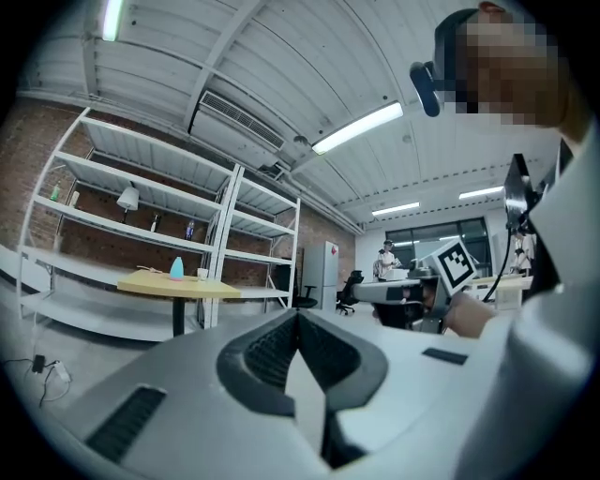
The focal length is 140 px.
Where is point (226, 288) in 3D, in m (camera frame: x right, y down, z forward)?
(-0.438, 0.297, 0.777)

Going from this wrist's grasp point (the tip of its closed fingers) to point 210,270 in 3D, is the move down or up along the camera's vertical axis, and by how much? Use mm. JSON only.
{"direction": "down", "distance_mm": 230}

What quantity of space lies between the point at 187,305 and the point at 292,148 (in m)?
2.798

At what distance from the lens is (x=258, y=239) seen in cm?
228.5

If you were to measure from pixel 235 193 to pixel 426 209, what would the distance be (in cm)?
515.6

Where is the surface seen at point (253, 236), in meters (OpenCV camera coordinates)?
(-0.734, -0.042, 2.230)

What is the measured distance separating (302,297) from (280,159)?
2421mm

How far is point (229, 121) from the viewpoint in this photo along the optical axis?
143.3cm

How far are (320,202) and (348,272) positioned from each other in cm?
263.5

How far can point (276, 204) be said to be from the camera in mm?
2084

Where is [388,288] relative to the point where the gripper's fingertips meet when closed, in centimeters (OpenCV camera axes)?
(11.3, 1.3, 5.7)

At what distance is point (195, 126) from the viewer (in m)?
1.333

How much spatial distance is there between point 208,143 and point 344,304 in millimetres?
4124

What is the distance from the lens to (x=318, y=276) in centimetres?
256.1

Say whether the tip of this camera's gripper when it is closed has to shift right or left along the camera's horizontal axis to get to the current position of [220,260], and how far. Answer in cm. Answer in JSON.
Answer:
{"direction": "left", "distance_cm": 74.7}

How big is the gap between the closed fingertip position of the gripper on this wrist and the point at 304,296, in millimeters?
2749

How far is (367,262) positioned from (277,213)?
3.967m

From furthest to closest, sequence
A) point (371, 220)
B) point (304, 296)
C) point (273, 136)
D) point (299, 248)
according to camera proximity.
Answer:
point (371, 220) > point (299, 248) > point (304, 296) > point (273, 136)

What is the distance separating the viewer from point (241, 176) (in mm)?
1479

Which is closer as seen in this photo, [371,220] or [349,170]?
[349,170]

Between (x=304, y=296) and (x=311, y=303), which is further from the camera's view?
(x=304, y=296)

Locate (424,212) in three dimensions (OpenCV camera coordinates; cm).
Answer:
(408.9, -88.3, 369.6)

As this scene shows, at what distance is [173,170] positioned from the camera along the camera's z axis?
4.111 ft

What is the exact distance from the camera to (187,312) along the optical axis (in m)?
1.351

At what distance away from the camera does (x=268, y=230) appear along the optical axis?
194.8 cm

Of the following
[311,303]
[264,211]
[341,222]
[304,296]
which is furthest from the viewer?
[341,222]

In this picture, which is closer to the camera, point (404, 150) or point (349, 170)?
point (404, 150)
